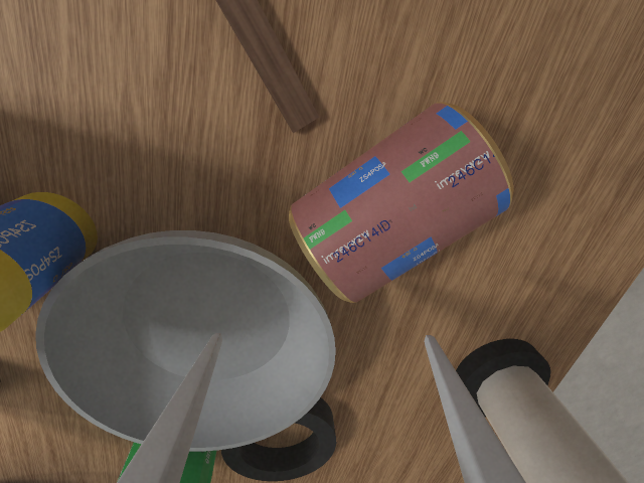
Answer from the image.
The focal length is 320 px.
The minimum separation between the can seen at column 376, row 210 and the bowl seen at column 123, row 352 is 0.016 meters.
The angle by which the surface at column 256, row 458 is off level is 90°.
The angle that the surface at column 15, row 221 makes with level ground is 90°.
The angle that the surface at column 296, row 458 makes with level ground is 90°.
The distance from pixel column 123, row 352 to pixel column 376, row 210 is 0.231 meters.
